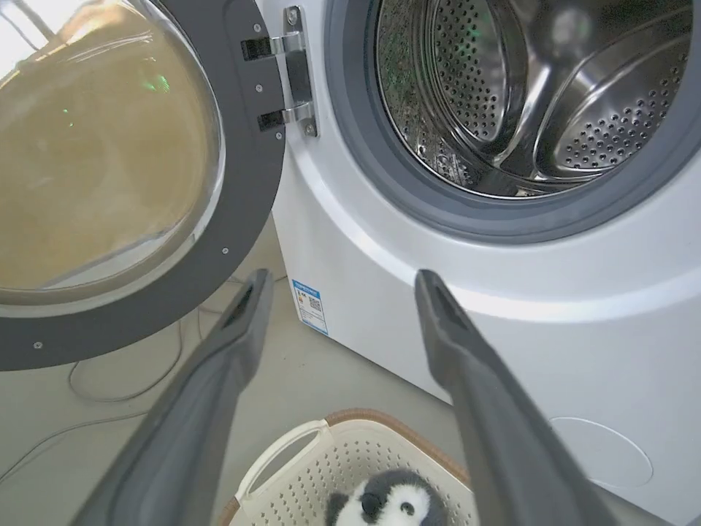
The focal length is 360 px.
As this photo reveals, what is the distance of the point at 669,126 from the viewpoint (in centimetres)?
24.2

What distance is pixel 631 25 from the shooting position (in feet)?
1.61

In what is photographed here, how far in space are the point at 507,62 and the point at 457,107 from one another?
116 millimetres

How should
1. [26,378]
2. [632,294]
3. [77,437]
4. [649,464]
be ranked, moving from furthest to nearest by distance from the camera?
1. [26,378]
2. [77,437]
3. [649,464]
4. [632,294]

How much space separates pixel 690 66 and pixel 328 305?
507 mm

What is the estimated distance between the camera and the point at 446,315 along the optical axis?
0.302 feet

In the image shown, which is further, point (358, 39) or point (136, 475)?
point (358, 39)

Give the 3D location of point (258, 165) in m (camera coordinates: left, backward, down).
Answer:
(0.107, -0.415, -0.114)

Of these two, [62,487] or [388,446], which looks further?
[62,487]

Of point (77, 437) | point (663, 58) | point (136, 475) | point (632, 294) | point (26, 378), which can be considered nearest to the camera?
point (136, 475)

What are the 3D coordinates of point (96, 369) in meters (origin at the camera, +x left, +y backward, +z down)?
(0.519, -0.707, 0.218)

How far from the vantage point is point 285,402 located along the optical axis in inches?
23.80

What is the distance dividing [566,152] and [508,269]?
37.8cm

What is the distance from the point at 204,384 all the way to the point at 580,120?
70.2cm

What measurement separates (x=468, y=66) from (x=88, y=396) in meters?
0.94

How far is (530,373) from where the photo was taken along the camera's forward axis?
0.41 m

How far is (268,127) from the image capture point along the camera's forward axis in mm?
414

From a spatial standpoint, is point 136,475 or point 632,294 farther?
point 632,294

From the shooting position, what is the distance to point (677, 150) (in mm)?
247

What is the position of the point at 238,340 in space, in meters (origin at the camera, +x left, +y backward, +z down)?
(0.026, -0.082, 0.018)

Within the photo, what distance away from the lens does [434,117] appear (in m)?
0.73

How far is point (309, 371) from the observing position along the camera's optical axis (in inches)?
25.63

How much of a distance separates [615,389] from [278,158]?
0.43m
